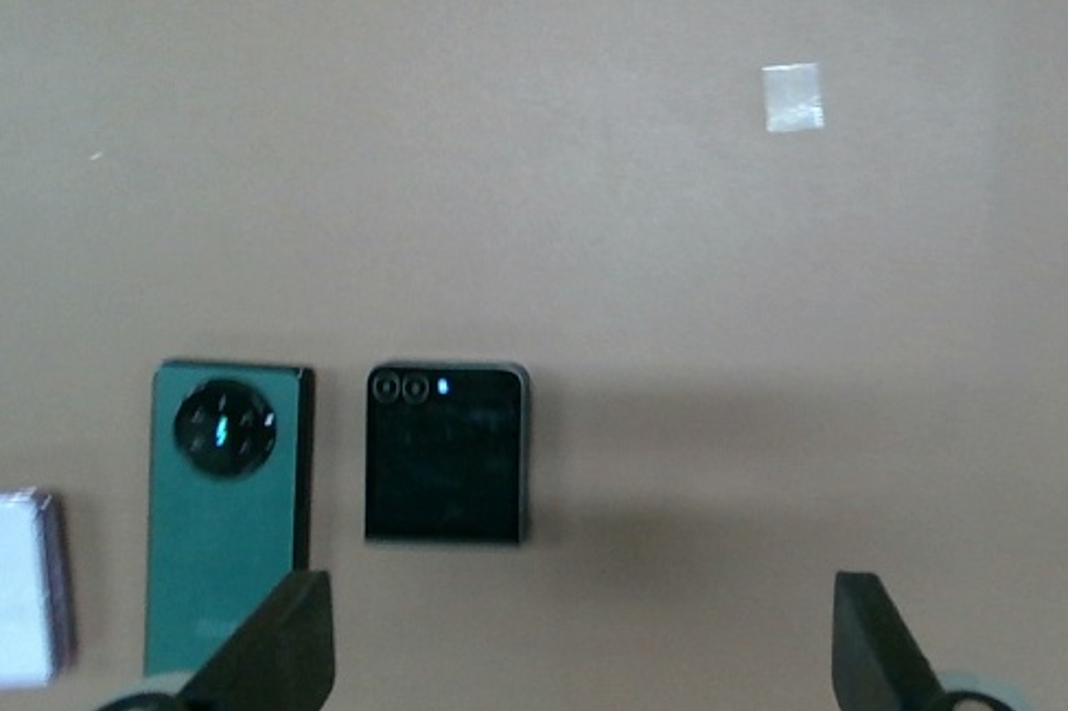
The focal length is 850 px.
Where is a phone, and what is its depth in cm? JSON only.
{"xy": [447, 421], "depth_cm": 38.0}
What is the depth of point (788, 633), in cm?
39.3
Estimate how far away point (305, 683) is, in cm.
13.9
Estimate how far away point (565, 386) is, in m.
0.391
